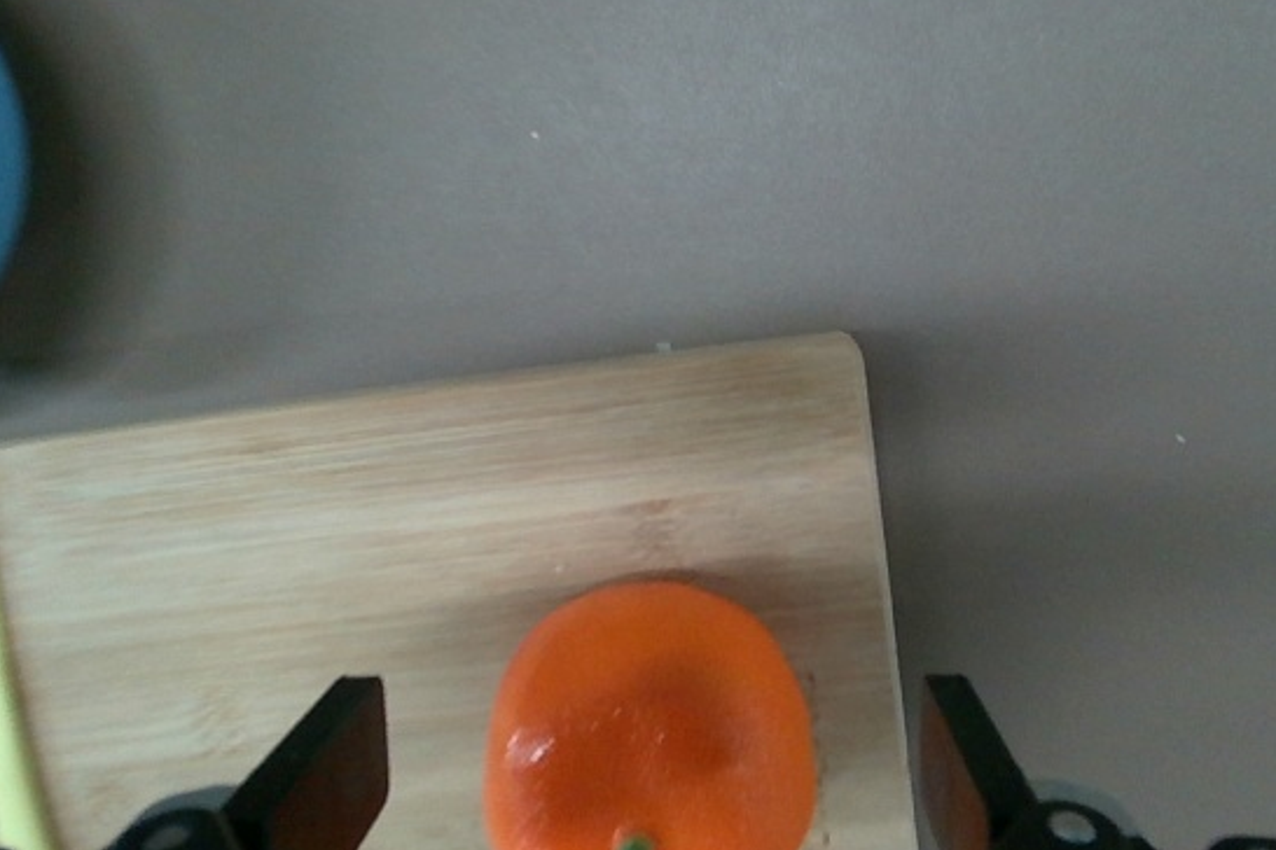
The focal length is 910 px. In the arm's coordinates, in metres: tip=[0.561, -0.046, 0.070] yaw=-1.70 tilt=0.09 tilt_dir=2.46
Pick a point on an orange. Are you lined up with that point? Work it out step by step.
Orange: at (650, 750)
Spot straight below the gripper: (673, 613)
Offset right in the image ≈ -0.004 m
Offset up in the image ≈ -0.020 m
Image right, in the arm's axes = (cos(yaw), sin(yaw)) = (cos(-1.70), sin(-1.70)) = (-0.129, -0.992)
Image up, in the arm's axes = (-sin(yaw), cos(yaw)) = (0.992, -0.129)
Move = offset right × image right + offset up × image up = -0.004 × (-0.129, -0.992) + (-0.020) × (0.992, -0.129) = (-0.019, 0.007) m
Goal = tip + move = (0.561, -0.046) + (-0.019, 0.007) = (0.542, -0.039) m
Distance to move = √((-0.019)² + 0.007²) = 0.02025 m
Lined up (within 0.02 m)? 0.02025 ≥ 0.02, so no
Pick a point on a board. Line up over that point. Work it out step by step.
Board: at (204, 566)
Spot straight below the gripper: (673, 613)
Offset right in the image ≈ -0.124 m
Offset up in the image ≈ -0.002 m
Image right, in the arm's axes = (cos(yaw), sin(yaw)) = (cos(-1.70), sin(-1.70)) = (-0.129, -0.992)
Image up, in the arm's axes = (-sin(yaw), cos(yaw)) = (0.992, -0.129)
Move = offset right × image right + offset up × image up = -0.124 × (-0.129, -0.992) + (-0.002) × (0.992, -0.129) = (0.014, 0.123) m
Goal = tip + move = (0.561, -0.046) + (0.014, 0.123) = (0.575, 0.077) m
Distance to move = √(0.014² + 0.123²) = 0.124 m
Lined up already (within 0.02 m)? 0.124 ≥ 0.02, so no
